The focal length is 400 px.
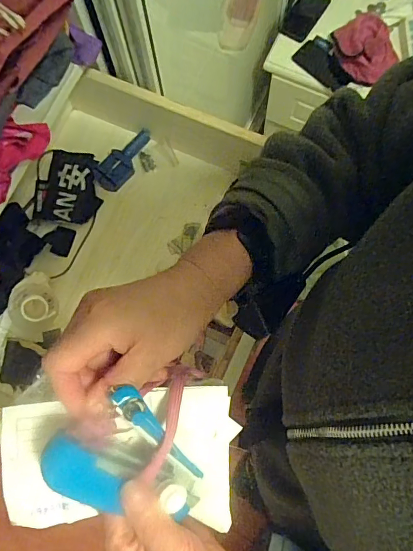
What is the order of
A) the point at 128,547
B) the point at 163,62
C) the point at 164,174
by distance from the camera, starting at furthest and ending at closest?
the point at 163,62
the point at 164,174
the point at 128,547

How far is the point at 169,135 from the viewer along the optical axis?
27.13 inches

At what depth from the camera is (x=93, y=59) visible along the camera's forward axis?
63.0 centimetres

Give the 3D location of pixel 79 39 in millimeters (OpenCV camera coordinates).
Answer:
(-172, -313, 616)

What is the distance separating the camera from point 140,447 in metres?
0.246

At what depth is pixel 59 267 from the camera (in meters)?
0.655

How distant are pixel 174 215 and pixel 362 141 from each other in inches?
15.69

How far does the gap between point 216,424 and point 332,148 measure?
0.730 ft

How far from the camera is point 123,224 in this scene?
0.686 m

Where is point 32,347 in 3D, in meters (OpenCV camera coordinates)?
(-0.255, 0.114, 0.593)

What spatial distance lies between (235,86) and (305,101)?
0.781ft

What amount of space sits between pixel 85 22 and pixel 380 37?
0.775m

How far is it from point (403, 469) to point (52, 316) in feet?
1.816

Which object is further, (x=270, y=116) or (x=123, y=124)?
(x=270, y=116)

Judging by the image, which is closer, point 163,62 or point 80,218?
point 80,218

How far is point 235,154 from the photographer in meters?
0.647

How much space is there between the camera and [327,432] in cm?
22.2

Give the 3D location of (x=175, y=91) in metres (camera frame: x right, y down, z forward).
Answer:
(-0.088, -0.527, 1.297)

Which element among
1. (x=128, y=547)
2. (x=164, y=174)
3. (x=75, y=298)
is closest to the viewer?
(x=128, y=547)

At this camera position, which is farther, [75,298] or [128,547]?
[75,298]

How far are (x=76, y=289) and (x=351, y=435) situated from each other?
0.524 metres

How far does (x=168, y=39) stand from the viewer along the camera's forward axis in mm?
1158

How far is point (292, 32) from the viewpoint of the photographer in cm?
118.9
